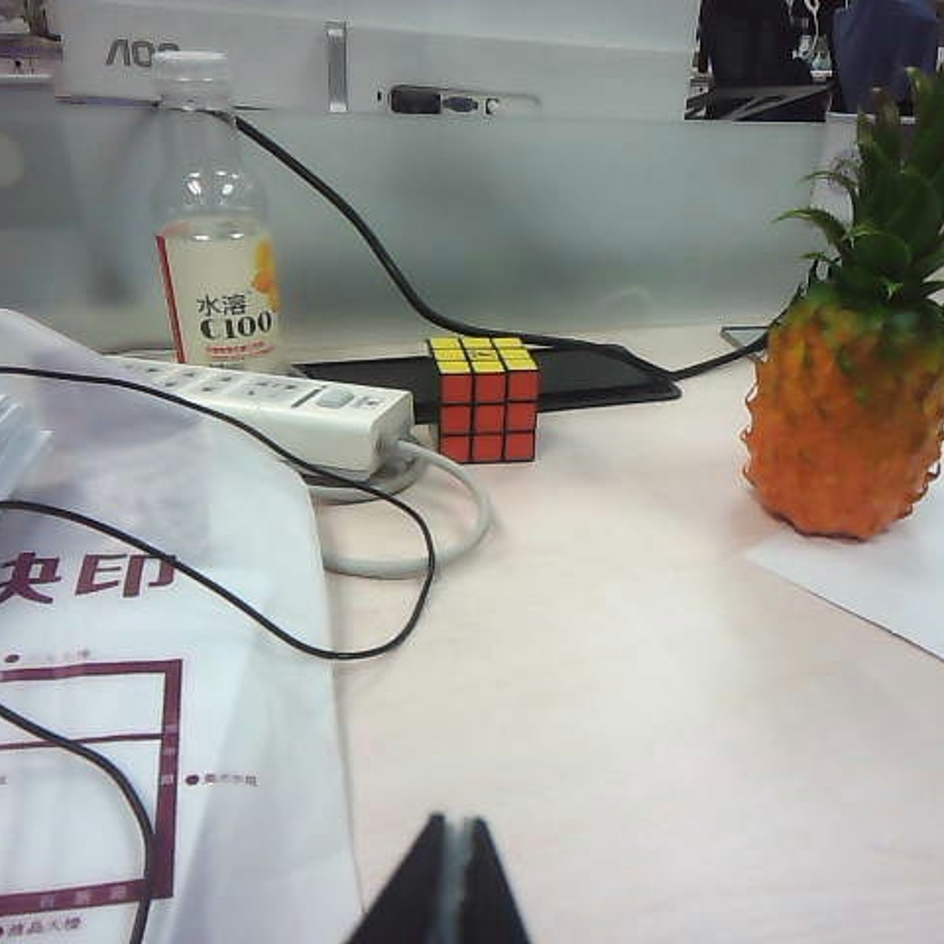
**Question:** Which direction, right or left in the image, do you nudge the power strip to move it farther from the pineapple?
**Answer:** Left.

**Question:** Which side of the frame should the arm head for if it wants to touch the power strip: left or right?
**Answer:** Left.

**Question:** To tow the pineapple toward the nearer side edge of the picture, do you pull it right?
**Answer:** Yes.

